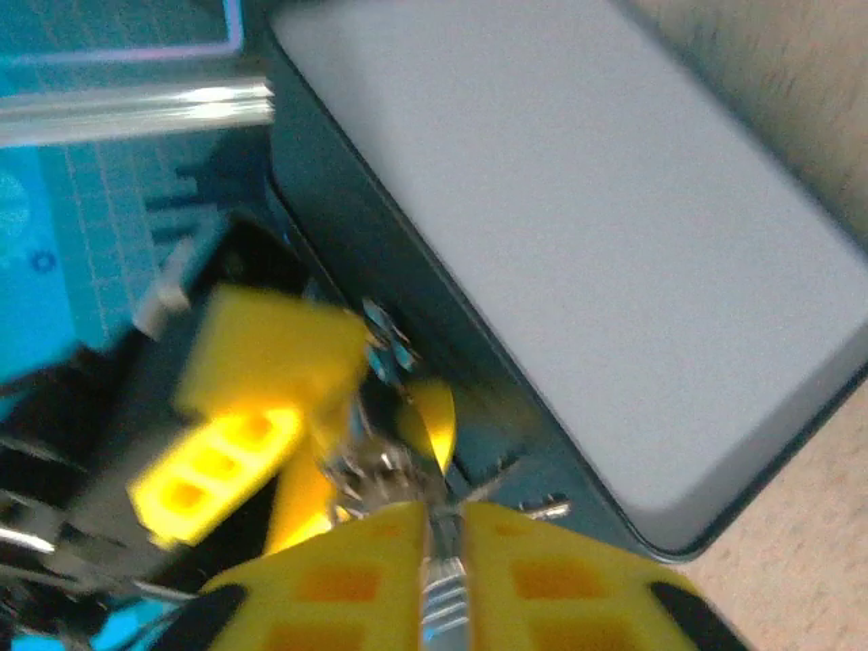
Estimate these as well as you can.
[request] vertical offset, wrist-cam image, gripper line to the blurred padlock near (366,455)
Give it in mm.
[reply] Up 2 mm.
[request] Checking alignment with the blurred padlock near (366,455): does the arm go left or right?
[reply] Left.
[request] What depth does the camera see the blurred padlock near (366,455) at? Give it in mm.
[reply] 107 mm.
